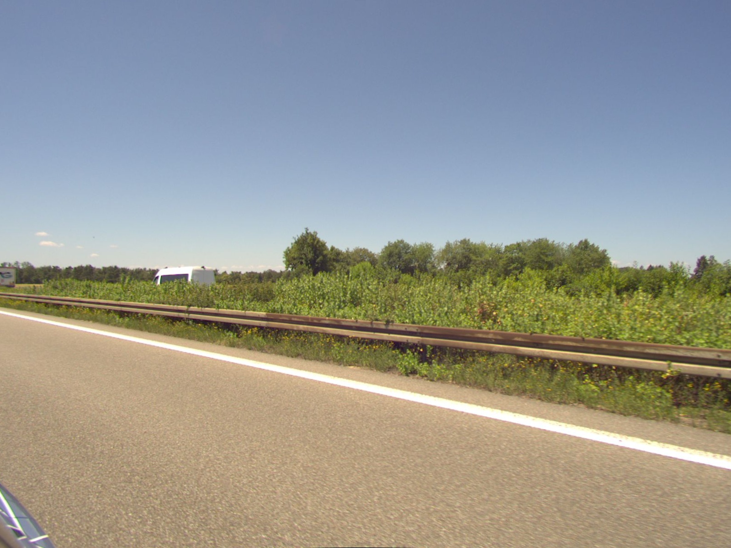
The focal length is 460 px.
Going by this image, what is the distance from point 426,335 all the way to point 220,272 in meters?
23.2

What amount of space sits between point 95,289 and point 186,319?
36.3 feet

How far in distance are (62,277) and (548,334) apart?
25.8m

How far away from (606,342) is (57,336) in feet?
42.0

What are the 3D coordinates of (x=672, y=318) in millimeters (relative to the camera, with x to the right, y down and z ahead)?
(4339, 610, 6476)

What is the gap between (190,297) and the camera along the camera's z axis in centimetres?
1364

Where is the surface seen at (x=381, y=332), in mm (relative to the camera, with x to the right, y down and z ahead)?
(274, 957, 7701)

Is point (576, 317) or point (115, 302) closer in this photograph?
point (576, 317)

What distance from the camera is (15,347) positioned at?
33.4 ft

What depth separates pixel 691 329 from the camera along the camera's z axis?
18.4 feet

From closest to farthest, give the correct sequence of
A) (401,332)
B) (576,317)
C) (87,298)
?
(576,317)
(401,332)
(87,298)

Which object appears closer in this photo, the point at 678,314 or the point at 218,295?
the point at 678,314

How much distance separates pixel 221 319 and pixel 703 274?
29.6 metres

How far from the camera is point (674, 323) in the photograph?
5.98 m

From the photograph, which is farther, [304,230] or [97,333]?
[304,230]

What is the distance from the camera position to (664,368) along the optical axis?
16.3 feet

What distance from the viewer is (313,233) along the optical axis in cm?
6587

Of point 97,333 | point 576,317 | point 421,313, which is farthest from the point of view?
point 97,333

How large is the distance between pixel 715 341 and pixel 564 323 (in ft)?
5.04

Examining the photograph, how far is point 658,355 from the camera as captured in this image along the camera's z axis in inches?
201

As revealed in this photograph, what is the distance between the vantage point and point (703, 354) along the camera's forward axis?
480cm

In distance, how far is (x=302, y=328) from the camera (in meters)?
9.00

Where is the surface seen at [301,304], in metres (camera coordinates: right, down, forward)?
(-1.56, 0.74, 11.16)
